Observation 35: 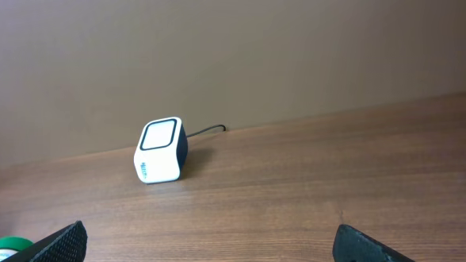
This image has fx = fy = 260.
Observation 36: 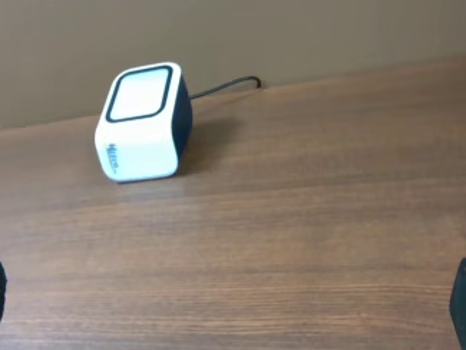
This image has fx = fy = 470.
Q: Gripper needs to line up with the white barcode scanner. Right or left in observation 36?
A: Left
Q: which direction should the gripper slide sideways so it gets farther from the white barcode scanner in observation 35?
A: Right
